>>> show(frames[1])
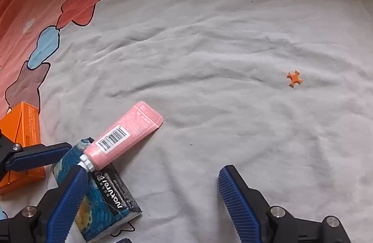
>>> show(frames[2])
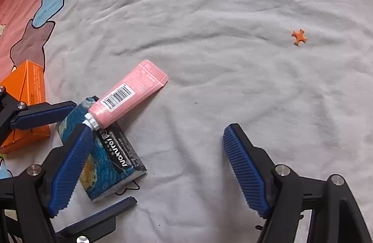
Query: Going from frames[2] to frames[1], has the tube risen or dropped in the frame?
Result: dropped
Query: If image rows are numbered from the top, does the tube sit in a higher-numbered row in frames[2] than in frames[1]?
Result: no
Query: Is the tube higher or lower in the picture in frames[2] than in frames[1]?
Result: higher
